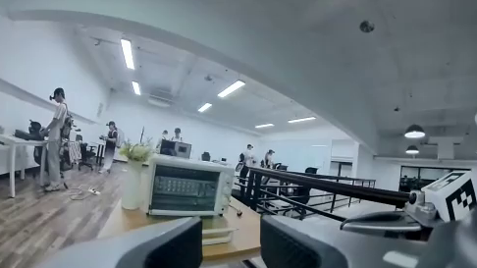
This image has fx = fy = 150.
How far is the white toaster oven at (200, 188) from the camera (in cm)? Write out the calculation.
Actual span: about 36.9 cm
Opposite edges: (148, 184), (231, 191)
Apparent span = sqrt((231 - 148)^2 + (191 - 184)^2) = 83 px
Depth = focal length * actual span / apparent span = 150 * 36.9 / 83 = 66.7 cm
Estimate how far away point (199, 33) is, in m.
1.173
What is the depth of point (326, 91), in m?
2.277
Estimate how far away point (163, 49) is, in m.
2.778
